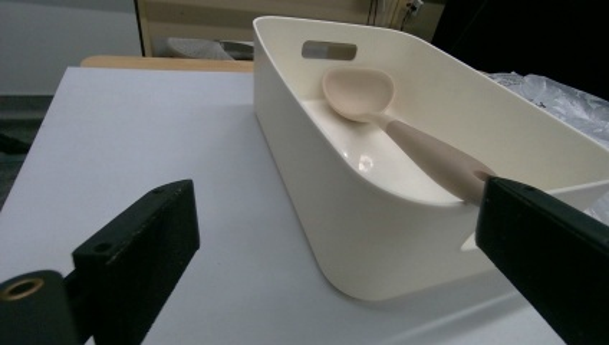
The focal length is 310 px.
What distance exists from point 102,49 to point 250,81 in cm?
112.6

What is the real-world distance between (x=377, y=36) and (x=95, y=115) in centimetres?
31.2

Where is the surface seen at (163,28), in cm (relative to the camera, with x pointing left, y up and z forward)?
(57.5, 58.7, 125.7)

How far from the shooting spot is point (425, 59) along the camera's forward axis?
1.145ft

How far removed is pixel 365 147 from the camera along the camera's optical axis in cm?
33.0

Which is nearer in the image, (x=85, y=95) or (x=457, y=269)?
(x=457, y=269)

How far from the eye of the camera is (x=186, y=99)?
13.48 inches

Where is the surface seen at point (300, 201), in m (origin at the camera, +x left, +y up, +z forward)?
(0.003, -0.020, 0.217)

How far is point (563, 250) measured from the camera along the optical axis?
6.6 cm

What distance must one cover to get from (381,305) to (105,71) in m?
0.383

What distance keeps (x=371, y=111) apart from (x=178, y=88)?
0.746 feet

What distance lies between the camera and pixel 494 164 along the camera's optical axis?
280 millimetres

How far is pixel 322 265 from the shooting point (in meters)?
0.197

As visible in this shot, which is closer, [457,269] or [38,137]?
[457,269]

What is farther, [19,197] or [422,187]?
[422,187]

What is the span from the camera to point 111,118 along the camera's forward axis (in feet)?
0.962

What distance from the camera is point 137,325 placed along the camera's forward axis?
66mm
